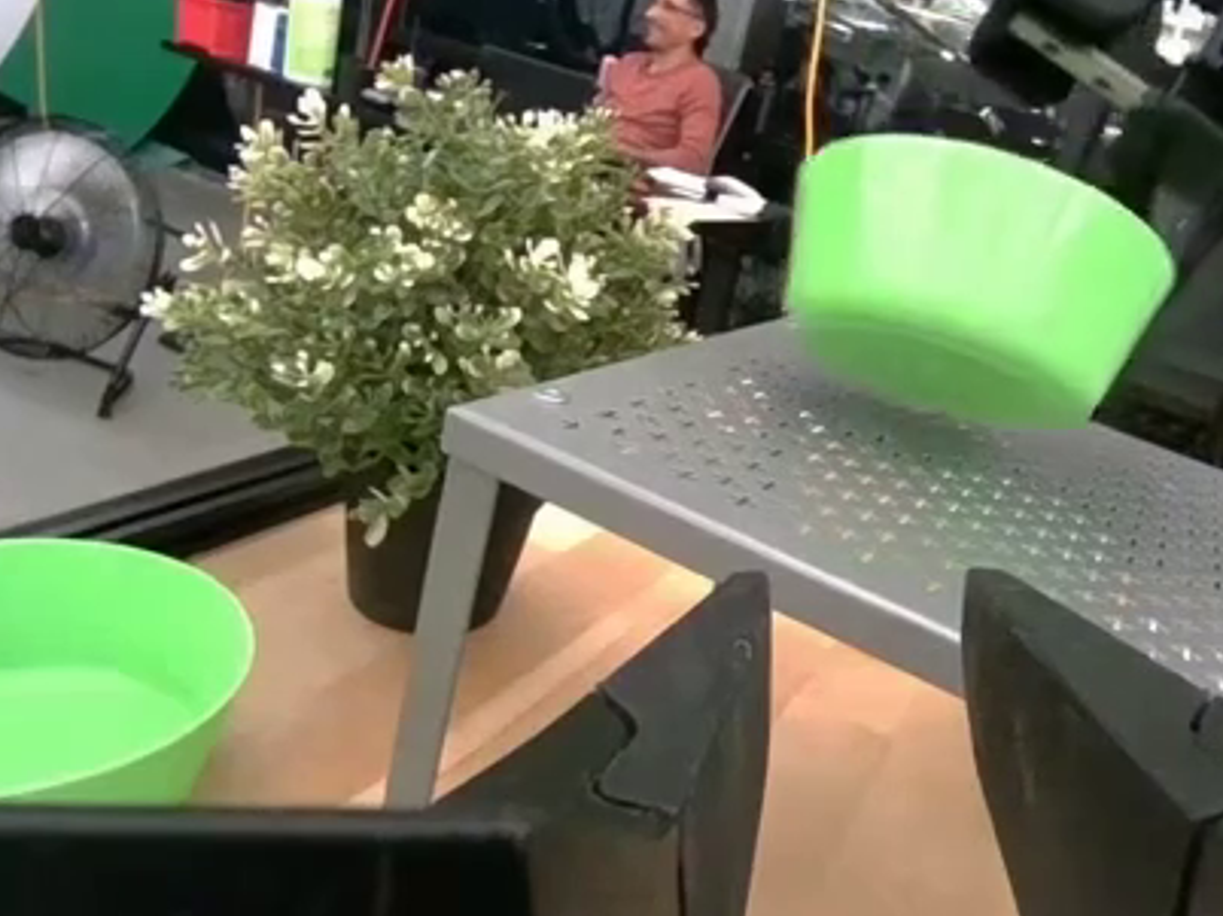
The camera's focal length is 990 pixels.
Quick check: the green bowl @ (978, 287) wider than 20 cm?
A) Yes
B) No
B
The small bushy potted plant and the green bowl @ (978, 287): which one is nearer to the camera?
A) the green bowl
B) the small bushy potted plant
A
